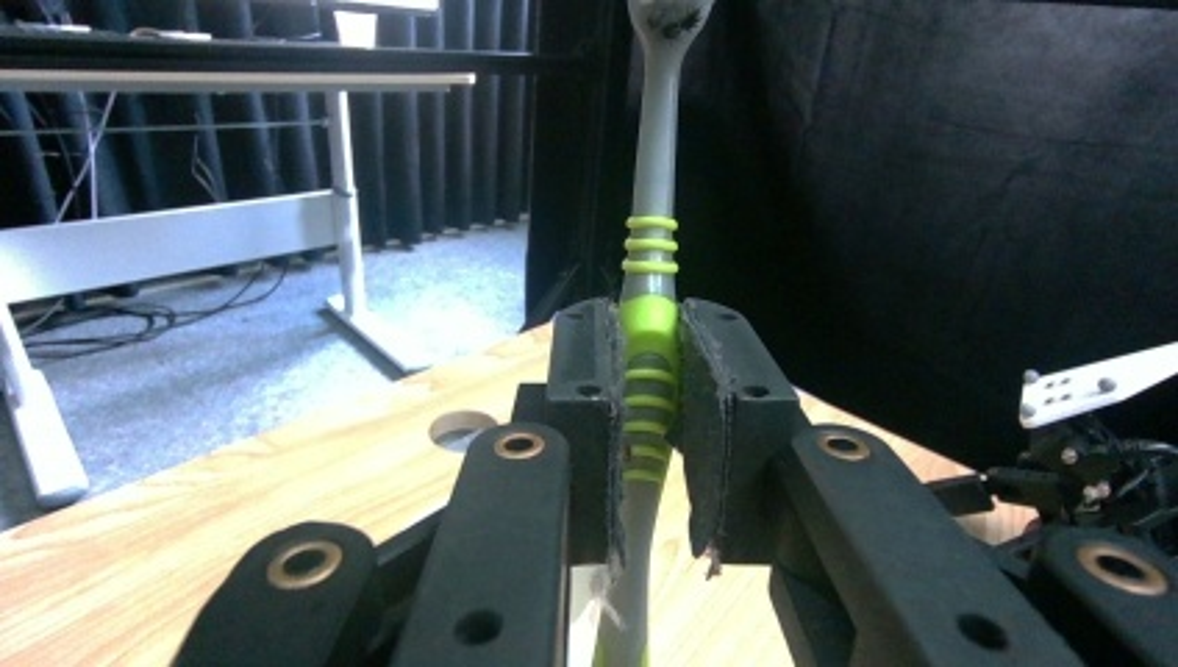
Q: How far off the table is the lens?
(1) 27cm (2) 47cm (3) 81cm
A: (1)
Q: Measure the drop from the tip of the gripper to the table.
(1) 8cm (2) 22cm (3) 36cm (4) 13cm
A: (2)
